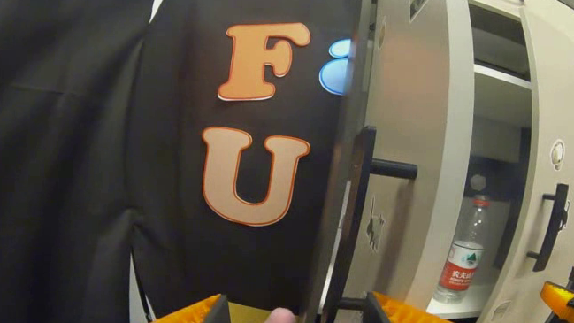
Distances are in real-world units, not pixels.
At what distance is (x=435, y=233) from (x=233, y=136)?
27.74 inches

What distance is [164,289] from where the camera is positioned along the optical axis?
0.785 meters

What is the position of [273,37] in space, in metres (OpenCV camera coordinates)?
(-0.043, -0.423, 0.778)

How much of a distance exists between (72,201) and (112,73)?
17.05 inches

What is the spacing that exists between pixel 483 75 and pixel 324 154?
482mm

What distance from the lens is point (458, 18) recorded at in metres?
0.112

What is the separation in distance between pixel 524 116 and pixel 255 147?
0.699 meters

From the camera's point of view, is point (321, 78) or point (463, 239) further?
point (321, 78)

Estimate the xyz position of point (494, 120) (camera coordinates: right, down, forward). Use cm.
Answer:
(52.6, -11.8, 57.1)

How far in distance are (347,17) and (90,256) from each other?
44.24 inches

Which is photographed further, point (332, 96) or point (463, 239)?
point (332, 96)

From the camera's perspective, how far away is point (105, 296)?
626 mm

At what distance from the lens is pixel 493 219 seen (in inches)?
22.76

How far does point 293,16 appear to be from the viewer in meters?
0.784

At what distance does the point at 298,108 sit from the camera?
0.769 m

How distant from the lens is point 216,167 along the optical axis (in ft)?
2.552

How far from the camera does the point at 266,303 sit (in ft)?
2.562

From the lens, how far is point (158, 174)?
0.786 meters

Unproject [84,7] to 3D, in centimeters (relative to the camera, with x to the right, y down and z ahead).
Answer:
(-59.1, -50.1, 53.8)

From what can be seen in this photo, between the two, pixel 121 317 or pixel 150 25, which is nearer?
pixel 121 317

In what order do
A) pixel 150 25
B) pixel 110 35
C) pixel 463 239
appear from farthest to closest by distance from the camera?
pixel 150 25 → pixel 110 35 → pixel 463 239

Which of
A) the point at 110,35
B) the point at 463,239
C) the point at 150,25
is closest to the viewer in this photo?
the point at 463,239

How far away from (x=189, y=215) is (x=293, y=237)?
31.0 centimetres
